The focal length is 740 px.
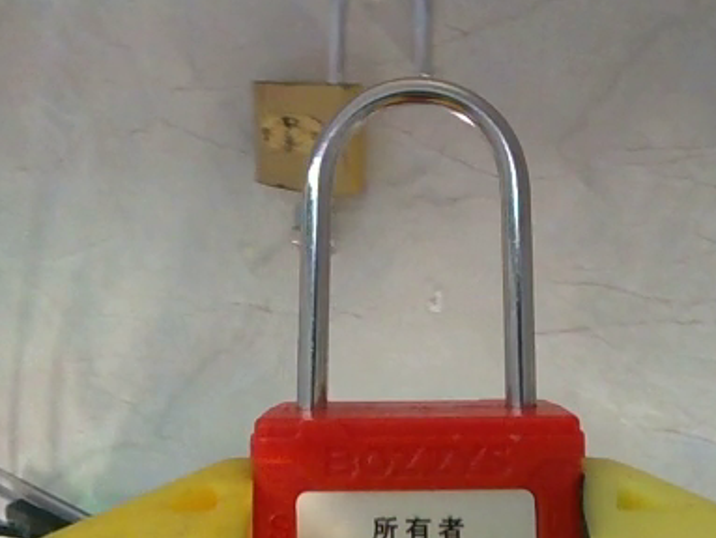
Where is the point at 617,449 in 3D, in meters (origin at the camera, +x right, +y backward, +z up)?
(0.081, -0.228, -0.056)

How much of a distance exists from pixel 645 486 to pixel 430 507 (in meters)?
0.024

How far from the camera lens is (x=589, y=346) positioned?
22.6 centimetres

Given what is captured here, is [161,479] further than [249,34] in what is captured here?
Yes

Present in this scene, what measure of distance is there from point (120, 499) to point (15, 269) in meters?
0.152

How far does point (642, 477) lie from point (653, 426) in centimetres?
14.8

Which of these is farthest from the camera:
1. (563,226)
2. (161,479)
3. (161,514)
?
(161,479)

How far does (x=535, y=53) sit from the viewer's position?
216mm

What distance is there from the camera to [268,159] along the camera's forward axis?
0.276m

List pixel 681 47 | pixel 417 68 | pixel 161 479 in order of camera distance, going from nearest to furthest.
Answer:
pixel 681 47 → pixel 417 68 → pixel 161 479

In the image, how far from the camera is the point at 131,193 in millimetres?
365

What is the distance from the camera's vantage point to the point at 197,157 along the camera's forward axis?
1.073 feet

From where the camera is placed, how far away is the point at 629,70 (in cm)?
19.9

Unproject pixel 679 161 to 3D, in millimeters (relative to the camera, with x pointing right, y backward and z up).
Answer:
(89, -196, 30)

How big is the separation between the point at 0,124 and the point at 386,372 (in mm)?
293

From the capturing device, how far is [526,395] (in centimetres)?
9.1

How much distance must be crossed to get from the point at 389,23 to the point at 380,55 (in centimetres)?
1.1

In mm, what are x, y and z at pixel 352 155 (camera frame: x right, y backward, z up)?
(-2, -260, 40)

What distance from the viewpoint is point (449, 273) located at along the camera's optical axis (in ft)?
0.833

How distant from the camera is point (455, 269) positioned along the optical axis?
9.91 inches

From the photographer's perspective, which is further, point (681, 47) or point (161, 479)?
point (161, 479)

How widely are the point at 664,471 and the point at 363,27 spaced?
176 millimetres

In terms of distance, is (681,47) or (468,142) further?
(468,142)
